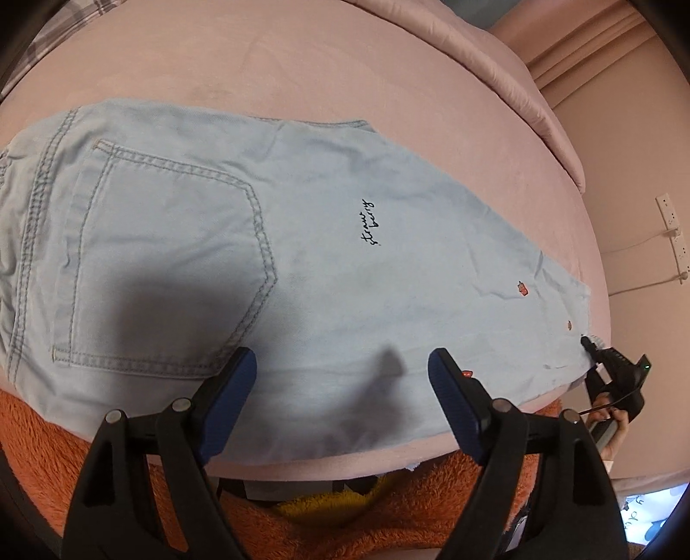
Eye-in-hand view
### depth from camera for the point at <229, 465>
Close to 9.1 centimetres.

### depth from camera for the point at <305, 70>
Close to 17.7 centimetres.

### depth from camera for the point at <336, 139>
Close to 15.1 centimetres.

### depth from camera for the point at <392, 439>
Close to 12.0 centimetres.

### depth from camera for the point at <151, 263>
Close to 9.4 centimetres.

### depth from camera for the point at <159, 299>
Close to 9.3 centimetres.

